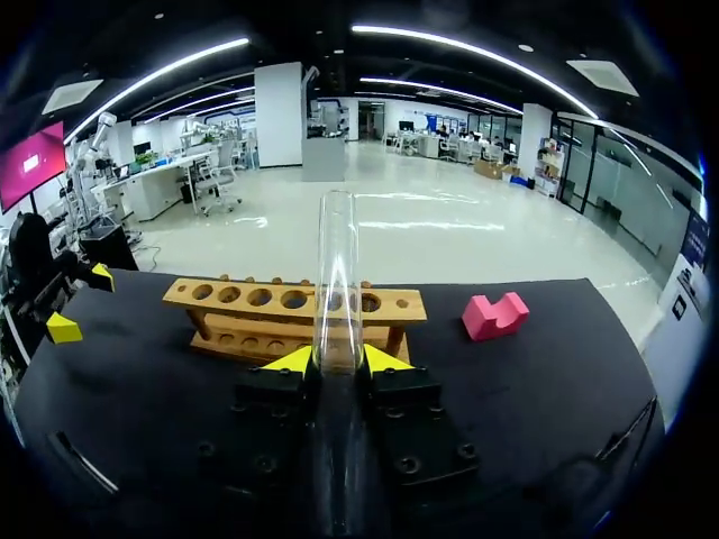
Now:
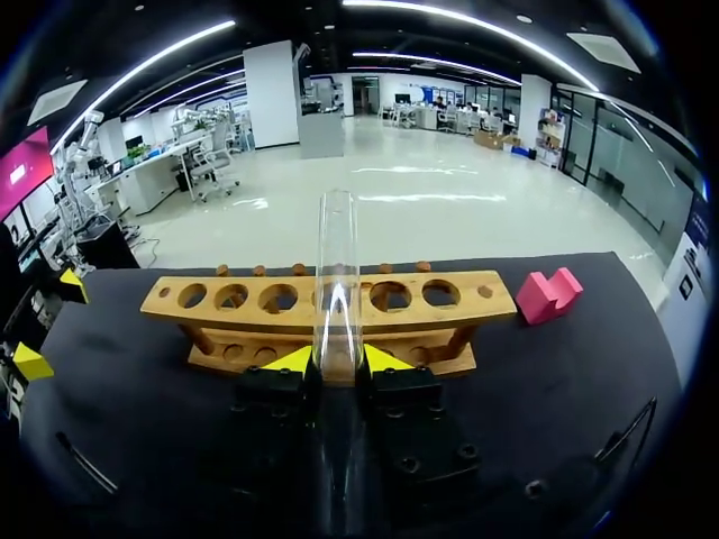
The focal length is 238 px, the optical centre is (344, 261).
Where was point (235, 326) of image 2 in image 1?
[235, 312]
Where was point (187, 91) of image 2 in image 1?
[197, 103]
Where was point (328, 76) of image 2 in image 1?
[335, 100]
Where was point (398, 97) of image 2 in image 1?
[402, 124]
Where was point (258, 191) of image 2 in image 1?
[260, 210]
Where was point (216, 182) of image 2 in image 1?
[219, 198]
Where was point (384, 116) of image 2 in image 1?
[388, 142]
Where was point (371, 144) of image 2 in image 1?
[373, 170]
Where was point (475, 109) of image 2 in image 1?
[477, 138]
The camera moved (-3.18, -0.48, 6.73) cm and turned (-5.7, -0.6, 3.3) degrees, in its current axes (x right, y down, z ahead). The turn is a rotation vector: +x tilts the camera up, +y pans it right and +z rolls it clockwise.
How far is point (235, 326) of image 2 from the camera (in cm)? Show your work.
In image 1: (235, 312)
Lens distortion: too large to triangulate
Depth by eye ≈ 11.5 cm
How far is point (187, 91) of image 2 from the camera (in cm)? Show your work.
In image 1: (197, 103)
Lens distortion: too large to triangulate
Depth by eye ≈ 392.6 cm
